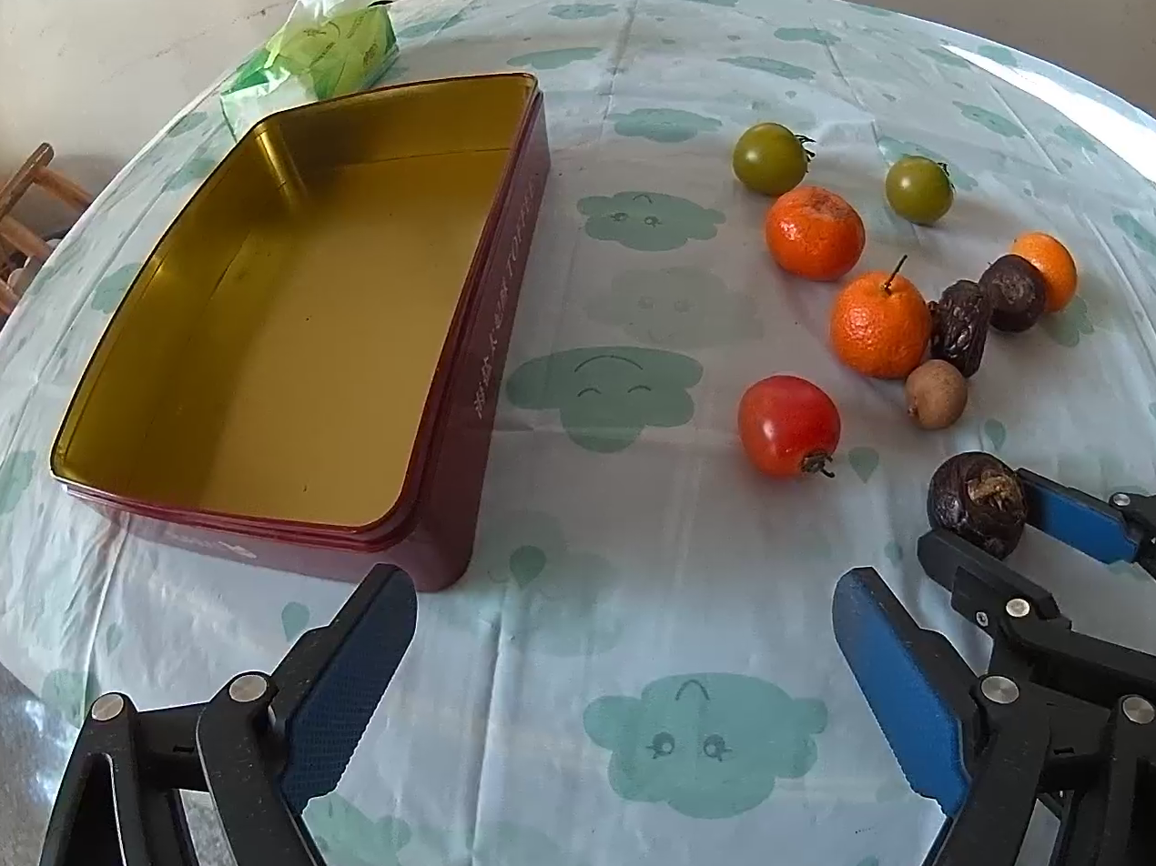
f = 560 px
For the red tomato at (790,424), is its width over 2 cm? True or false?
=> true
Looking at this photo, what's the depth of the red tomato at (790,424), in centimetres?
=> 16.3
